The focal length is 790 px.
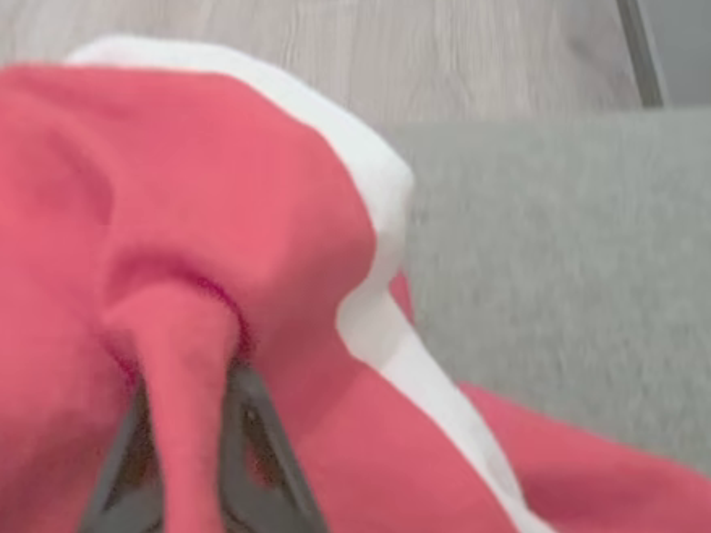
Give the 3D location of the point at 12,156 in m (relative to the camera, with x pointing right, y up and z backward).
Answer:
(-0.050, 0.016, -0.110)

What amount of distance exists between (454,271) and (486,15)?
31.89 inches

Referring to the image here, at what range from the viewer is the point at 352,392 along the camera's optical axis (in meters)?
0.120

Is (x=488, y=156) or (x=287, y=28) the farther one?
(x=287, y=28)

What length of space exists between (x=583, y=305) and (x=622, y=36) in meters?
0.793

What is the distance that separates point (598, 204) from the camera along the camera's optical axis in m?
0.244

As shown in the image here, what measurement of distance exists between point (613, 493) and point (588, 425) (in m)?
0.041

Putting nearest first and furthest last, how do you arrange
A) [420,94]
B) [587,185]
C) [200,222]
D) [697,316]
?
[200,222] → [697,316] → [587,185] → [420,94]

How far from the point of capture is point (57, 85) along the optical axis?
0.406 feet

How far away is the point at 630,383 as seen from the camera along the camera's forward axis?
194mm

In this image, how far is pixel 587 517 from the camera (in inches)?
5.70

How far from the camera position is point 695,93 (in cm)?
60.4

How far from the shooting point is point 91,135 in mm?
112

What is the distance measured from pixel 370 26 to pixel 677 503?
2.922 feet

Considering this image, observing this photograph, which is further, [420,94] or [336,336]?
[420,94]

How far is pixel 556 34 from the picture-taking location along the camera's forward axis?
0.943 m

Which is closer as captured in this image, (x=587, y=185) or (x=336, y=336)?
(x=336, y=336)

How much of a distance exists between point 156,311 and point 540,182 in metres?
0.178

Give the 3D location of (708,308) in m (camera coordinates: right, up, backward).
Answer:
(0.085, -0.011, -0.211)

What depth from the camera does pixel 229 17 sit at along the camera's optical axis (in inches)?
39.43

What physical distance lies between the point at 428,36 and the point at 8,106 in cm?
88.0

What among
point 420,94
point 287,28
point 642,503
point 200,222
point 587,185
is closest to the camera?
point 200,222

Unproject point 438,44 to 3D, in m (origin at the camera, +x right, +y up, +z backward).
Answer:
(0.088, 0.247, -0.940)
